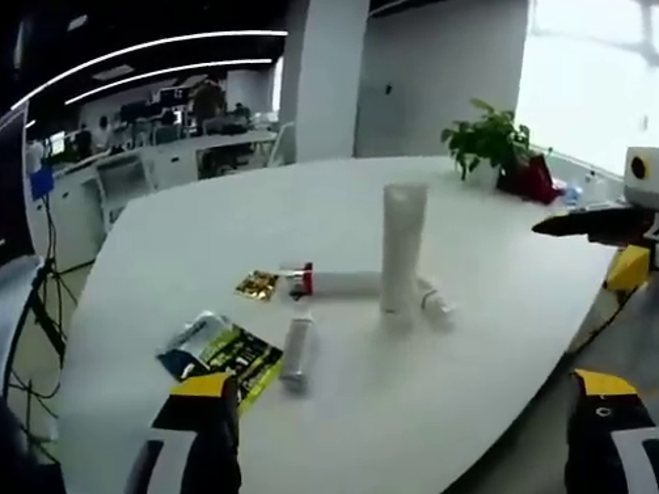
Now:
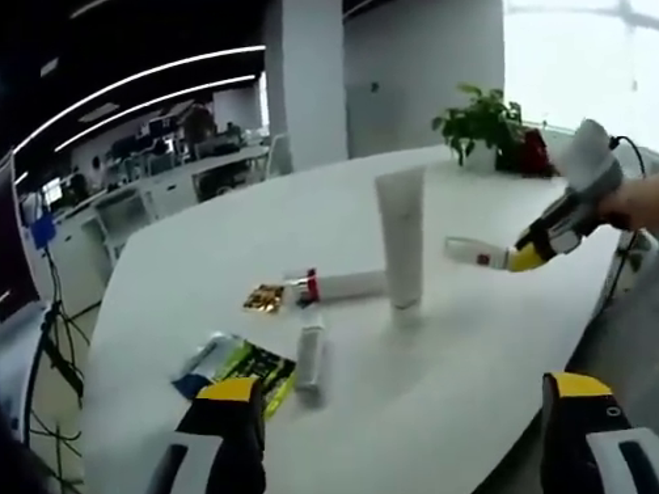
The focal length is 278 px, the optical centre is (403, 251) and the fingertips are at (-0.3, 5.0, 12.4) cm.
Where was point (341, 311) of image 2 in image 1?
[332, 307]
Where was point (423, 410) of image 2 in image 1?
[403, 411]
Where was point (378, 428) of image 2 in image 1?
[359, 422]
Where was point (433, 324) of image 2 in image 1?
[420, 330]
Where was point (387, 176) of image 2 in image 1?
[397, 185]
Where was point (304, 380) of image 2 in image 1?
[290, 369]
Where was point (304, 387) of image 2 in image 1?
[290, 376]
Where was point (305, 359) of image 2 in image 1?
[293, 349]
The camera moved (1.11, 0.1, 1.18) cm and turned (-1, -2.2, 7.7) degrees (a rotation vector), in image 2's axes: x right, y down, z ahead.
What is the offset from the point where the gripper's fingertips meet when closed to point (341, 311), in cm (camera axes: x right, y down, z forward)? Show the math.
In image 1: (332, 307)
Lens distortion: small
With the camera's turn undone = (332, 307) rotated by (1, 2.2, -7.7) degrees = (351, 310)
Disparity in x = 351 - 341 = 10 px
Pixels from centre = 351 - 403 = -52 px
Depth = (focal length * move right - pixels from centre * move ahead) / disparity = (278 * 1.11 - (-52) * 1.18) / 10 = (308.58 - (-61.36)) / 10 = 369.94 / 10 = 37.0 cm
Right of the camera ~ -8.5 cm
Down from the camera ~ 8.2 cm
From the fingertips = (right, down, depth) - fingertips = (-8.5, 8.2, 37.0) - (-0.3, 5.0, 12.4) = (-8.2, 3.2, 24.6) cm
Between the fingers? no
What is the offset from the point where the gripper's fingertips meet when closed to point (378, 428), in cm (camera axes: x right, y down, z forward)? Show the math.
In image 1: (359, 422)
Lens distortion: large, but it mostly cancels out here
With the camera's turn undone = (359, 422) rotated by (1, 2.2, -7.7) degrees = (393, 418)
Disparity in x = 393 - 378 = 15 px
Pixels from centre = 393 - 403 = -10 px
Depth = (focal length * move right - pixels from centre * move ahead) / disparity = (278 * 1.11 - (-10) * 1.18) / 15 = (308.58 - (-11.8)) / 15 = 320.38 / 15 = 21.4 cm
Right of the camera ~ -2.2 cm
Down from the camera ~ 15.9 cm
From the fingertips = (right, down, depth) - fingertips = (-2.2, 15.9, 21.4) - (-0.3, 5.0, 12.4) = (-1.9, 10.9, 9.0) cm
Between the fingers? no
